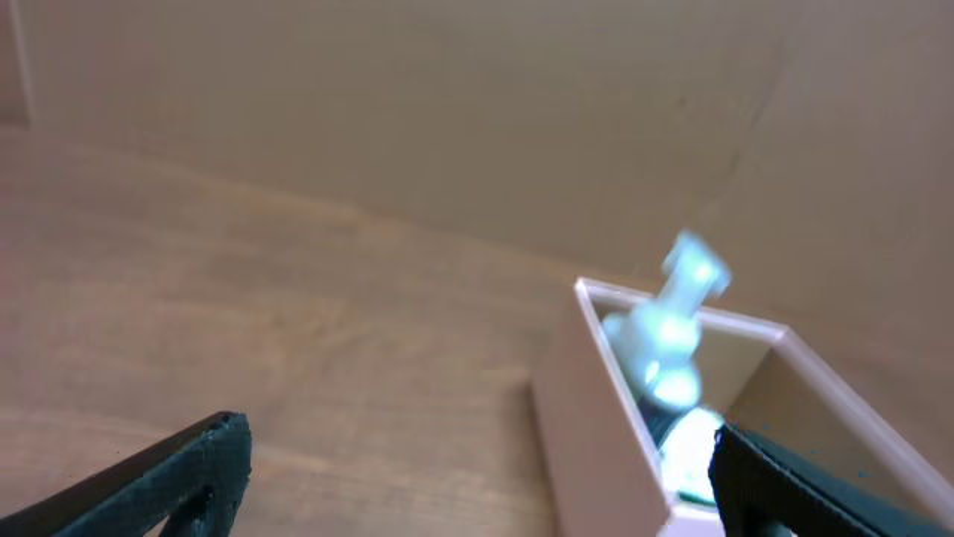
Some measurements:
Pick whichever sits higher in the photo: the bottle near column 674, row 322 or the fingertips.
the bottle near column 674, row 322
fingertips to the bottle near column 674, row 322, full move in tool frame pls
right by 11.5 cm, down by 8.0 cm, forward by 17.0 cm
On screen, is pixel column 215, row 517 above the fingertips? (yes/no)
no
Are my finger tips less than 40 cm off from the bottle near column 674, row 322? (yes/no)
yes
